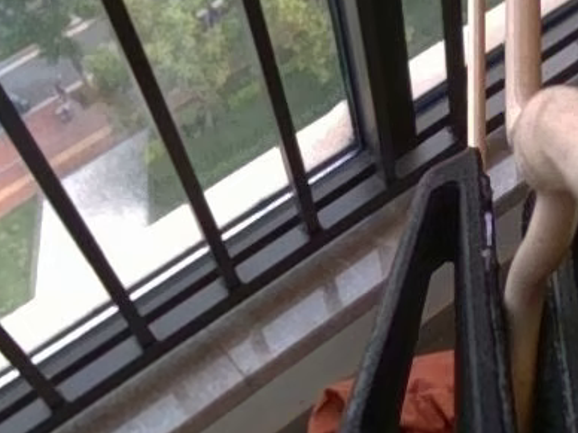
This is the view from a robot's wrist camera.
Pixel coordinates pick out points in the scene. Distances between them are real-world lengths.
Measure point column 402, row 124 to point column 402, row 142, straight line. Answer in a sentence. Taking depth into account, point column 402, row 124 and point column 402, row 142 are 1.1 in apart.
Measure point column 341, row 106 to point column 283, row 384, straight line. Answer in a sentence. Taking depth into account, point column 341, row 106 and point column 283, row 384 are 13.4 in apart.
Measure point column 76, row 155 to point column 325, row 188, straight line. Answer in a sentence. Taking depth into account, point column 76, row 155 and point column 325, row 188 are 12.3 in apart.
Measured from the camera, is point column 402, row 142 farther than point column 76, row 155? yep
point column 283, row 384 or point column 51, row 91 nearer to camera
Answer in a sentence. Looking at point column 283, row 384 and point column 51, row 91, what sits nearer the lens is point column 51, row 91.
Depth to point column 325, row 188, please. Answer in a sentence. From where the picture was taken, point column 325, row 188 is about 45.1 in away.
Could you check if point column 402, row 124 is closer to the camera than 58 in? yep
